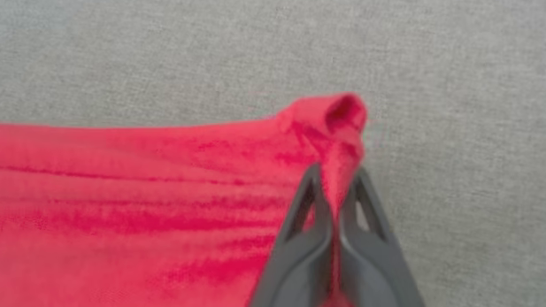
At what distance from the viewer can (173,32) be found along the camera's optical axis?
0.965 ft

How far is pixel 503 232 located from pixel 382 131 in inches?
3.06

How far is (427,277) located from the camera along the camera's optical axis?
19.3cm

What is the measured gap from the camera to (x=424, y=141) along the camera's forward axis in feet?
0.712

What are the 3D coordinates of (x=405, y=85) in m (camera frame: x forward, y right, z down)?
(0.232, 0.073, -0.038)

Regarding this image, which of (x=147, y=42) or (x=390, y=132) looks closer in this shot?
(x=390, y=132)

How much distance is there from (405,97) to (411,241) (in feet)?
0.258

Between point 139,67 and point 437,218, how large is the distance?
205 mm

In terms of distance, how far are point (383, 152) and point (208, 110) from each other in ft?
0.348

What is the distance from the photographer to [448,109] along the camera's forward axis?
22.0cm

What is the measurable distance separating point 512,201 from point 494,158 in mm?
23

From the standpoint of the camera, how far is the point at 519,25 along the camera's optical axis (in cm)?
22.8

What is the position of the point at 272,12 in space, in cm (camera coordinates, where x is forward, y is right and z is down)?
(27.9, 0.0, -9.1)

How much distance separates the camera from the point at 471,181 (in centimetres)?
20.3

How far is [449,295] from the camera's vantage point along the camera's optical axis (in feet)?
0.618

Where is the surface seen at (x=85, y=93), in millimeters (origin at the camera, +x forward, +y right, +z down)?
(293, -119, -39)

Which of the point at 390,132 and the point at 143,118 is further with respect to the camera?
the point at 143,118

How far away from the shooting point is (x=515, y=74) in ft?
0.712

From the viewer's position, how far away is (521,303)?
0.179 meters

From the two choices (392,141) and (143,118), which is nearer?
(392,141)

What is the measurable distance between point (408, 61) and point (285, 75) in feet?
0.235
